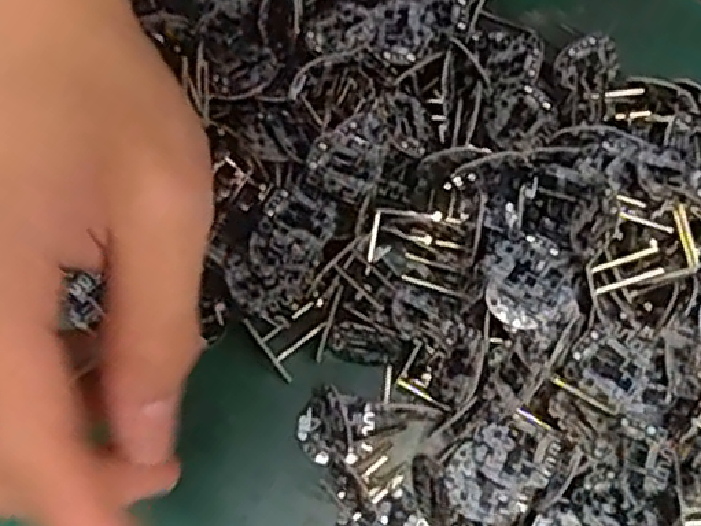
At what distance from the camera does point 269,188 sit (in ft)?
0.89

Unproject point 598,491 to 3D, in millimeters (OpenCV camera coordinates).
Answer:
(70, 64, 243)

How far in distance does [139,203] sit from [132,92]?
2.7cm

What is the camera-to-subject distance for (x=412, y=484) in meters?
0.27

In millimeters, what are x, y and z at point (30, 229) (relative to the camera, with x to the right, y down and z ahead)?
(-61, -7, 170)

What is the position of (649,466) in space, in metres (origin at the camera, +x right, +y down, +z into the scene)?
(0.086, 0.058, 0.249)

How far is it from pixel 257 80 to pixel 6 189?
12.2 cm

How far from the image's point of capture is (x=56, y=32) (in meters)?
0.19

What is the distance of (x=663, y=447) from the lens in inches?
9.81

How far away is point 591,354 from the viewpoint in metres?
0.25

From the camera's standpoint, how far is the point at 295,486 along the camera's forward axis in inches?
10.82

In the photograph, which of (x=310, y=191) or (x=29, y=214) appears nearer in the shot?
(x=29, y=214)

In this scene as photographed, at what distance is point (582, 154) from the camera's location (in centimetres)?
27.1

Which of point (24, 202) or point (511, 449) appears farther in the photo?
point (511, 449)

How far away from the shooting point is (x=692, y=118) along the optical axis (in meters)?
0.28

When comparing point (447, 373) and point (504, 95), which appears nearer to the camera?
point (447, 373)

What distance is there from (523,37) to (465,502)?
0.15 m

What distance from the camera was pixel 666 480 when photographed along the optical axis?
9.77 inches

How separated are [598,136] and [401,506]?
130 millimetres

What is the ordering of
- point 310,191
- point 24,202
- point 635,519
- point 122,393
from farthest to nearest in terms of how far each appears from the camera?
point 310,191, point 635,519, point 122,393, point 24,202

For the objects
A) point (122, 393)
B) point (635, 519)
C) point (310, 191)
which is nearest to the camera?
point (122, 393)

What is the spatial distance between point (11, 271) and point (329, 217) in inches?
4.65
